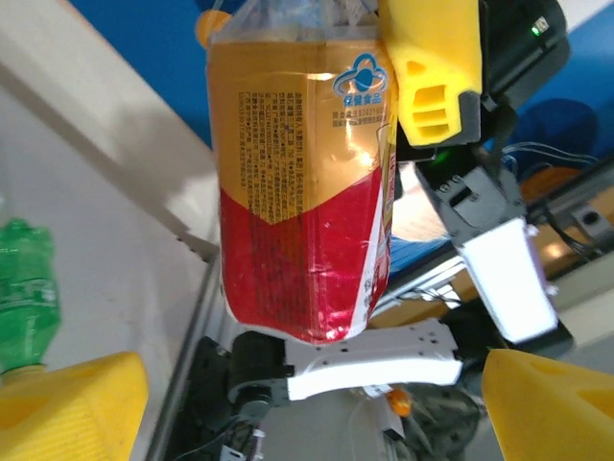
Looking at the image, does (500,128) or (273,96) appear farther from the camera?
(500,128)

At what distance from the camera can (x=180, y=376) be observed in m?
0.479

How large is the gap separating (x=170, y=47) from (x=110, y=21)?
0.083 metres

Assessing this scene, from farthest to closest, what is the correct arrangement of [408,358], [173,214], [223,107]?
[173,214] → [408,358] → [223,107]

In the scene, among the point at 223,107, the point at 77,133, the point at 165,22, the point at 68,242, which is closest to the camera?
the point at 223,107

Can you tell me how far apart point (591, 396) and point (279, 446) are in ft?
1.924

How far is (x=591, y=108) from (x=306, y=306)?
696mm

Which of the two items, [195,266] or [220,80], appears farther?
[195,266]

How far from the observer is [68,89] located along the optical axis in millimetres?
568

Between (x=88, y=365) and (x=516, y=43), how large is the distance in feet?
0.808

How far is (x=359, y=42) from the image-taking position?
0.091m

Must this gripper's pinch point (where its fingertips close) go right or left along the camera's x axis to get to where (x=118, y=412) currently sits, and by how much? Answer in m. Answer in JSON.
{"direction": "left", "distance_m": 0.043}

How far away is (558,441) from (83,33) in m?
0.664

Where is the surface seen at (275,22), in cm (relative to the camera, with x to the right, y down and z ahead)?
(-0.8, -5.3, 9.6)

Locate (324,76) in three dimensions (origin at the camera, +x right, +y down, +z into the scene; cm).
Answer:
(0.4, -3.7, 9.1)

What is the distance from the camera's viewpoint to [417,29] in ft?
0.308

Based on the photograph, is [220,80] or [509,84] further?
[509,84]

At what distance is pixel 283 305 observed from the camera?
117mm

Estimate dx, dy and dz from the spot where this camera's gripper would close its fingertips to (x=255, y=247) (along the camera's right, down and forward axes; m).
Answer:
(-0.017, -0.030, 0.019)

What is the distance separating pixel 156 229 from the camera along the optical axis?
602 mm

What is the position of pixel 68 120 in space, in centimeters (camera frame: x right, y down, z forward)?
(-37.9, -17.3, 59.2)

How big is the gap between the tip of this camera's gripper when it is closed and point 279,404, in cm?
36.8

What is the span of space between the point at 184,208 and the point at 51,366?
36.5cm

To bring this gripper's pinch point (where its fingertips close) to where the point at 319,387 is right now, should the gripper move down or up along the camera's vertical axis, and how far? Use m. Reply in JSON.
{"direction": "down", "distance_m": 0.140}

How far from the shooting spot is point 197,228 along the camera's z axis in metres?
0.707

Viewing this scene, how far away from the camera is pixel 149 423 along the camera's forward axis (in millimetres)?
412

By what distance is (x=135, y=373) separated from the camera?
0.089 m
